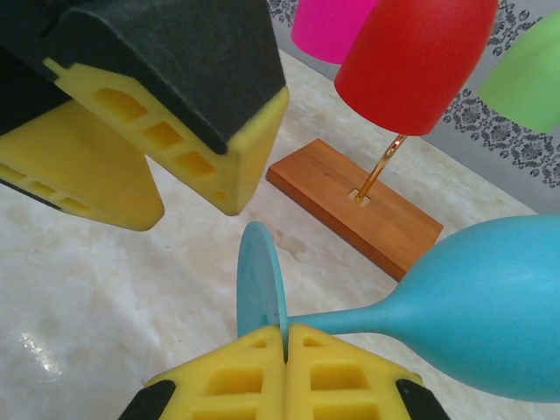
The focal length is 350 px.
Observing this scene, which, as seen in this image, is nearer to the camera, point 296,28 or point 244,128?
point 244,128

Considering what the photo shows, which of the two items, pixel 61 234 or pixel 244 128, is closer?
pixel 244 128

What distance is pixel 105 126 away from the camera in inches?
5.19

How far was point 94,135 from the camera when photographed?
5.06 inches

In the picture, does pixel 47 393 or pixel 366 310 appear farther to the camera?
pixel 47 393

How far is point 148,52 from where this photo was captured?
0.207 ft

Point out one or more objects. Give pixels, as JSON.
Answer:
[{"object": "blue glass", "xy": [490, 306]}]

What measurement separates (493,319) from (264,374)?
95 millimetres

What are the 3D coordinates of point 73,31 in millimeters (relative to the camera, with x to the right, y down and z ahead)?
(-36, -32, 60)

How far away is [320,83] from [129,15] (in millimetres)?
683

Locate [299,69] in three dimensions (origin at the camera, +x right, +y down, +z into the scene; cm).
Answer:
(4.0, -29.9, 71.1)

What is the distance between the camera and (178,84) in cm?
6.9

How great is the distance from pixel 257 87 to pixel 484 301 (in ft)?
0.349

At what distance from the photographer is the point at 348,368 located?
70 mm

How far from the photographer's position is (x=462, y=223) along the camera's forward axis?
506 millimetres

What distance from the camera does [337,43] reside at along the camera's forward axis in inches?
12.29

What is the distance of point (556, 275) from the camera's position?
0.118 m
